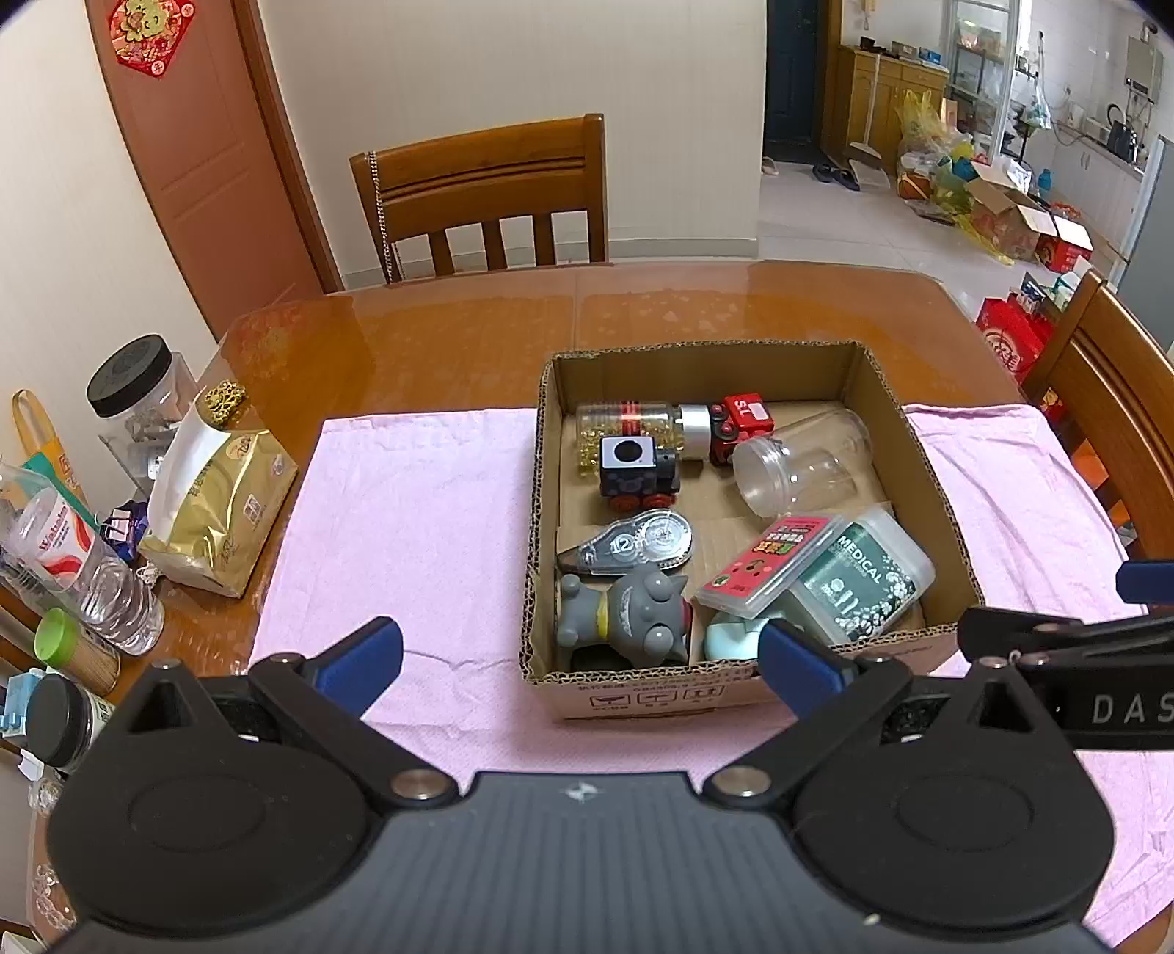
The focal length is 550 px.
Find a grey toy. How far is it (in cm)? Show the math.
Location: (642, 617)
Opposite edges: (560, 609), (691, 619)
Apparent size = √((691 - 560)² + (619 - 609)²) = 131 px
True size ≈ 7.1 cm
Distance from the camera = focal length · true size / apparent size = 550 · 7.1 / 131 = 29.8 cm
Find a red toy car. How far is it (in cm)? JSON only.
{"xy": [739, 419], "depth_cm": 37.9}
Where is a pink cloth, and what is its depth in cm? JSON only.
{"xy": [409, 518], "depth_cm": 39.7}
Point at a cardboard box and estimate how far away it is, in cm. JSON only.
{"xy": [800, 379], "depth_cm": 40.8}
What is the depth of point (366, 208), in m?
0.71
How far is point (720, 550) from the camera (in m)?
0.35
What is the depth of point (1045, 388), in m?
0.48
